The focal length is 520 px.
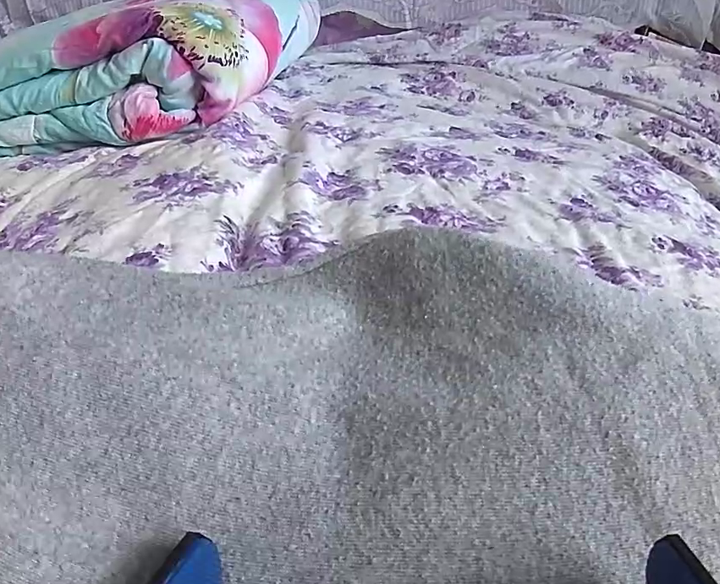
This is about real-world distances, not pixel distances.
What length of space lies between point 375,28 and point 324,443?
0.743m

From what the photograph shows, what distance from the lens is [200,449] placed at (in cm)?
12.0

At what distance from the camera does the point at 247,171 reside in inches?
12.44

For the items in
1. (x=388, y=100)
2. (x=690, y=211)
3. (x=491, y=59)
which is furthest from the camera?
(x=491, y=59)

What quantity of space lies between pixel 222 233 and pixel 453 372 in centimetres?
14.7

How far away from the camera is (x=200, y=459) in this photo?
118mm

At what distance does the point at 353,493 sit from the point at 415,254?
9.5cm

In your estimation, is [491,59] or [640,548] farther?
[491,59]

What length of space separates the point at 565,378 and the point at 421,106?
45.5 centimetres

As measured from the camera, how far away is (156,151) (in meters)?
0.337

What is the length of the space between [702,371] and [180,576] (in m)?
0.161

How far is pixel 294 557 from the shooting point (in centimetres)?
10.3

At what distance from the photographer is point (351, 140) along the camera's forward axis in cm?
39.2

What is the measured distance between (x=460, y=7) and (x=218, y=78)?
1.541 feet

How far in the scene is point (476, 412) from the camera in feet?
0.438

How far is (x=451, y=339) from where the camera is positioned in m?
0.156

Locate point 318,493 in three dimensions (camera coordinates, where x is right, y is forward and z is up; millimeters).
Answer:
(-10, 115, -47)

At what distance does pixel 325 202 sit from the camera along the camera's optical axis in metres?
0.297

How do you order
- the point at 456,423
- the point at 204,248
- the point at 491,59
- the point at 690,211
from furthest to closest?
the point at 491,59, the point at 690,211, the point at 204,248, the point at 456,423

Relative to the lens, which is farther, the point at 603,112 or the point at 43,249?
the point at 603,112

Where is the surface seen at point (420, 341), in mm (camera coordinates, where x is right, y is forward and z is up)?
(18, 156, -15)

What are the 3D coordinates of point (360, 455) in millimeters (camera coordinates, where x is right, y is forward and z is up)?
(0, 124, -40)

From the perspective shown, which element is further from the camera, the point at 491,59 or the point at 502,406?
the point at 491,59
